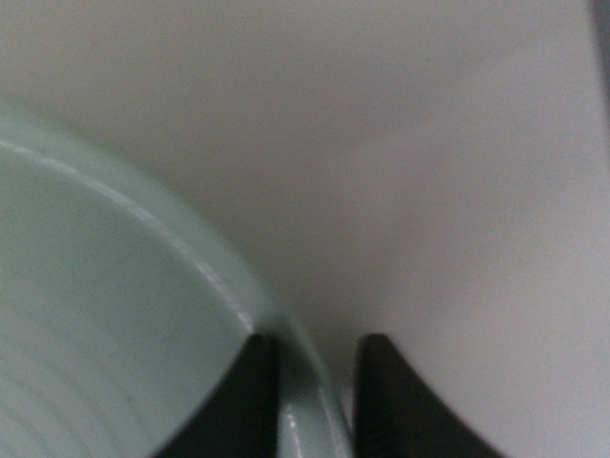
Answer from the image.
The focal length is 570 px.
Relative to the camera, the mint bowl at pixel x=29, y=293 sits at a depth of 0.120 m.
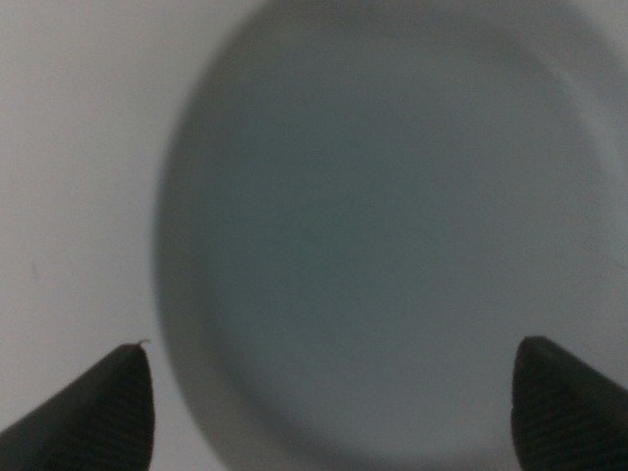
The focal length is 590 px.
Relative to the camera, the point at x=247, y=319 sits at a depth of 0.193 m.
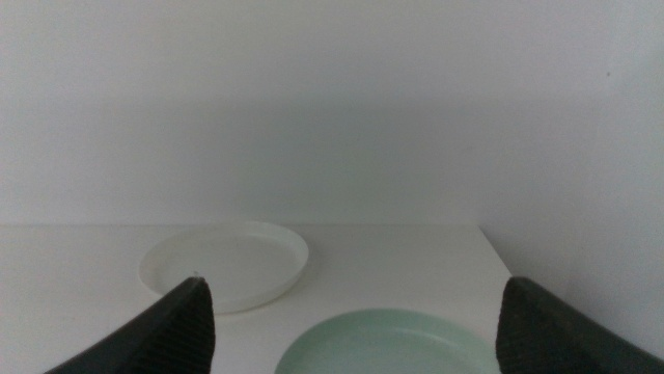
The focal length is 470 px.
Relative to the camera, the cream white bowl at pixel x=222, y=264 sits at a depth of 0.541 m.
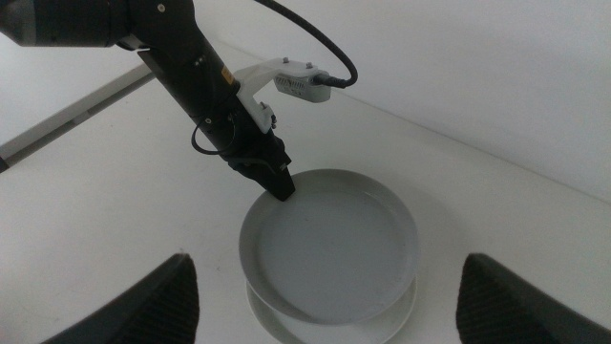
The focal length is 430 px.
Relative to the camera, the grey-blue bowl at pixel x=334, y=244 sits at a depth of 0.510 m.
